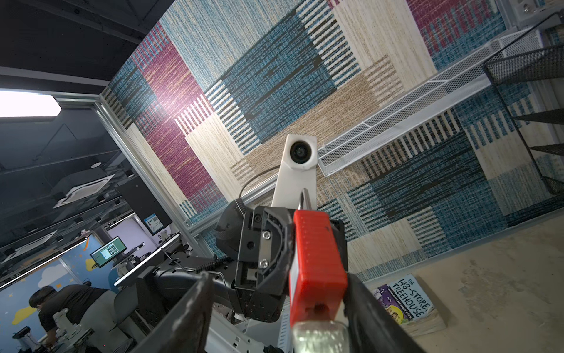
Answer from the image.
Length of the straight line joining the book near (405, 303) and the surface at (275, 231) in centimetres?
Straight line: 47.3 cm.
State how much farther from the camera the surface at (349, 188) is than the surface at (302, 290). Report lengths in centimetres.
Just about 50.7 cm.
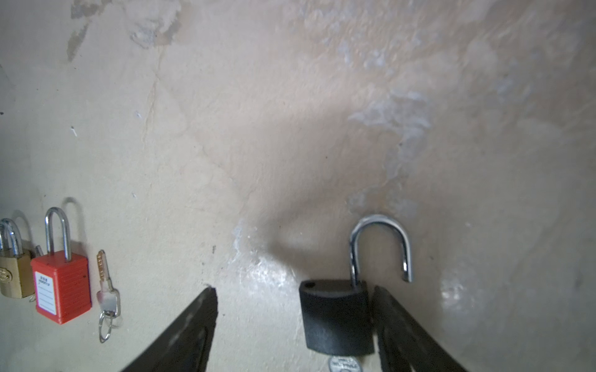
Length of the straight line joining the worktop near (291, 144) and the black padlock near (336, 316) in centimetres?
Straight line: 7.8 cm.
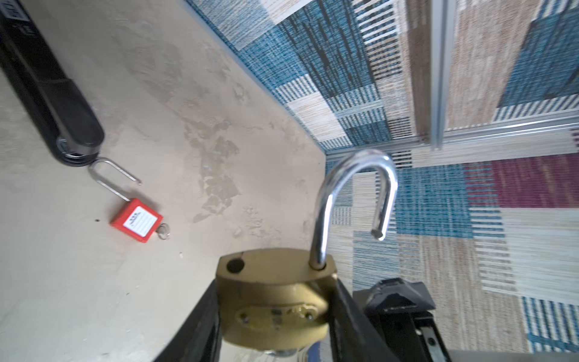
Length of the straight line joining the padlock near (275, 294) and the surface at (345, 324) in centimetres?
Straight line: 2.5 cm.
